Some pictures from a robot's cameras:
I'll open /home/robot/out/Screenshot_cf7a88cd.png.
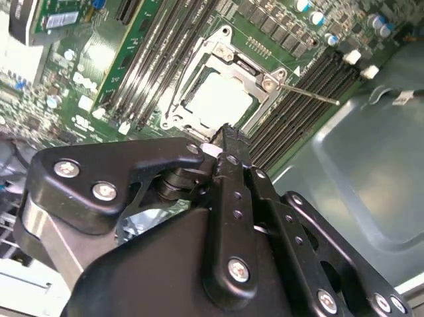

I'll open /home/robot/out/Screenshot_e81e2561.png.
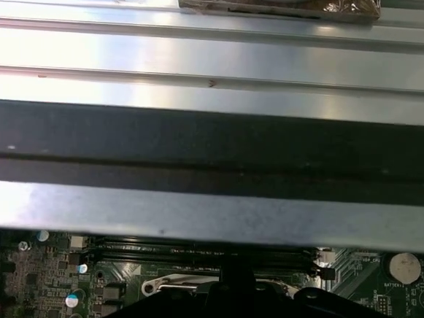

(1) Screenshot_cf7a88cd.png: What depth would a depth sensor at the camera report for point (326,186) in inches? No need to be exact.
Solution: 8
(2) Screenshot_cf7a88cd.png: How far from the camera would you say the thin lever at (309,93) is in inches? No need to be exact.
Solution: 9
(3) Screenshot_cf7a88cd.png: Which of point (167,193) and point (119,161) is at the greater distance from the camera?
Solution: point (167,193)
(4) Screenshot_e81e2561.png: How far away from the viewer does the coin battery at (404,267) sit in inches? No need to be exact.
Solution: 7
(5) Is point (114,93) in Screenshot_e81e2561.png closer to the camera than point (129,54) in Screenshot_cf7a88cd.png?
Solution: no
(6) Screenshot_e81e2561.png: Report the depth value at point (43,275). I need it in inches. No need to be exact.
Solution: 7
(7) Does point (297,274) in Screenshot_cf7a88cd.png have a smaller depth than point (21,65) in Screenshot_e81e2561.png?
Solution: yes
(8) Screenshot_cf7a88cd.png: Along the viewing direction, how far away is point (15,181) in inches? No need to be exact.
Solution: 11
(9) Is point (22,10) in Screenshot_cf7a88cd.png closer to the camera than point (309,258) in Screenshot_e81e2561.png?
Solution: yes
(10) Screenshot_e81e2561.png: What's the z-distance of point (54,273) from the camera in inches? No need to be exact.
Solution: 7
